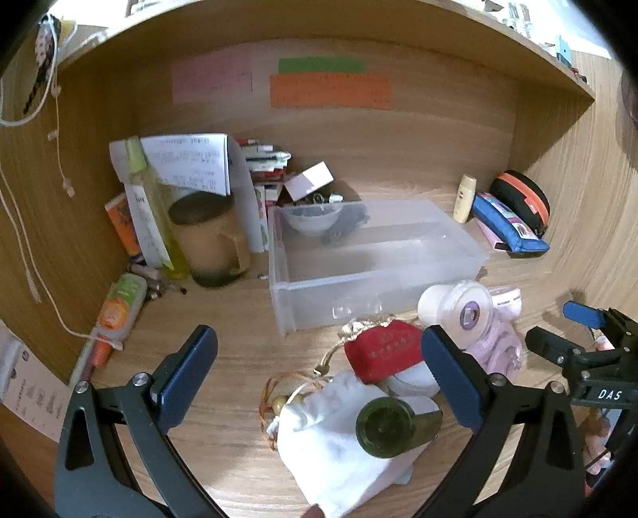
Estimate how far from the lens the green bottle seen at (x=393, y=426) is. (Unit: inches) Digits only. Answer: 4.3
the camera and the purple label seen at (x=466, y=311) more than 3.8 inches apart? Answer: yes
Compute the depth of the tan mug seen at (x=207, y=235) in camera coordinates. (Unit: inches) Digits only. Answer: 10.3
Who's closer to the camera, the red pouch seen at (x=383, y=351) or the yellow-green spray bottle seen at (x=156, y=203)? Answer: red pouch
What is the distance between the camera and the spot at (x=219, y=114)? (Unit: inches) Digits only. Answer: 13.4
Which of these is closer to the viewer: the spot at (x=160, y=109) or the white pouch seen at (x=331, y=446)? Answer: white pouch seen at (x=331, y=446)
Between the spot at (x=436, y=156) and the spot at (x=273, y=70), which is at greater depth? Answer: spot at (x=436, y=156)
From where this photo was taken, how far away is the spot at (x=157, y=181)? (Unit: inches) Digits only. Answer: 10.0
